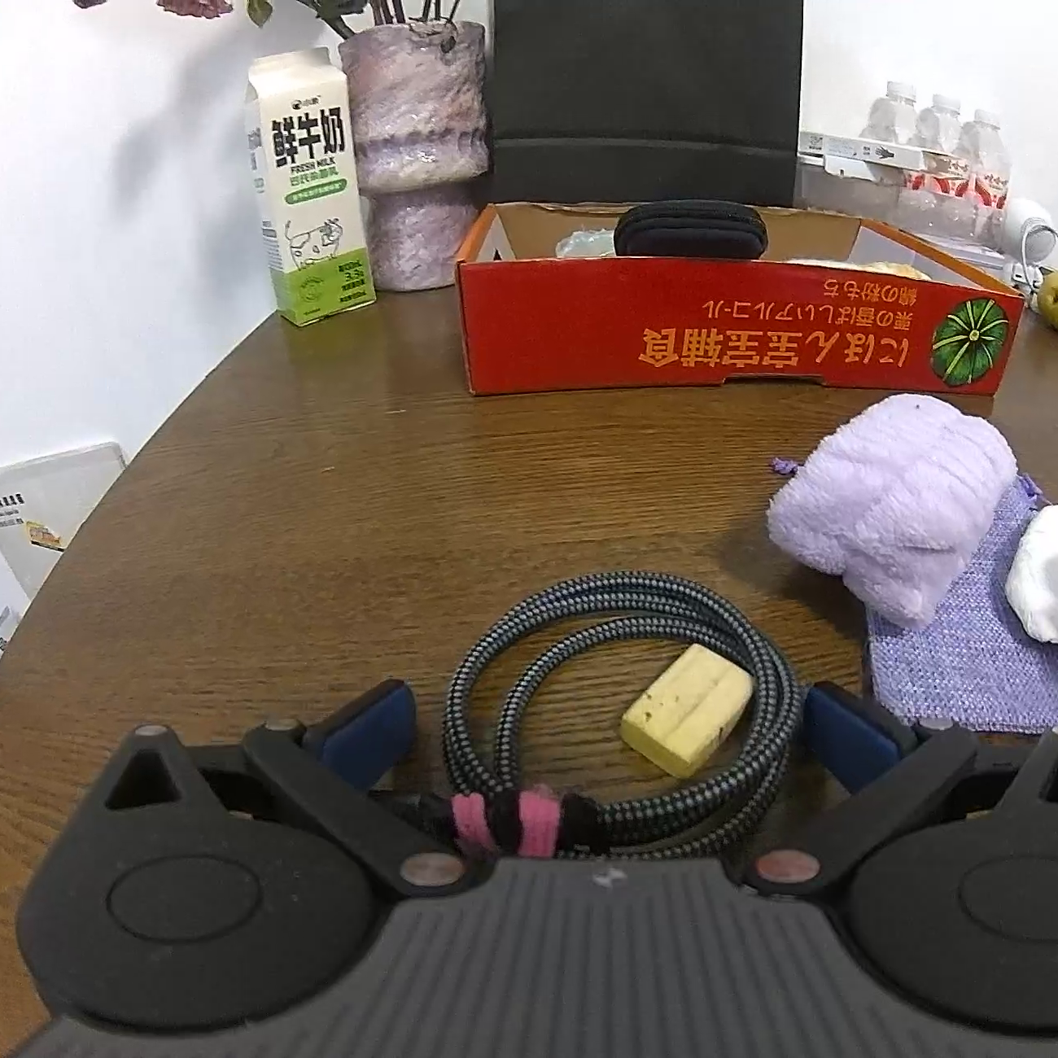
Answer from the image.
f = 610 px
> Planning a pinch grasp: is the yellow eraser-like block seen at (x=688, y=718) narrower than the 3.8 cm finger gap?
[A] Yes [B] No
[A] Yes
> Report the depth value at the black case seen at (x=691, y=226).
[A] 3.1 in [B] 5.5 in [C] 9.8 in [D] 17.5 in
[C] 9.8 in
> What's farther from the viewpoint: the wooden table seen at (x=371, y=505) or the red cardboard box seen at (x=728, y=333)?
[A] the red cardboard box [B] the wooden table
[A] the red cardboard box
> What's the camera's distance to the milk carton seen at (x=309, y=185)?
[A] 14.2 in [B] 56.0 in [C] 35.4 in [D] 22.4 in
[A] 14.2 in
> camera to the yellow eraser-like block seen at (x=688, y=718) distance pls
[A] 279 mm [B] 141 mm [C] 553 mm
[B] 141 mm
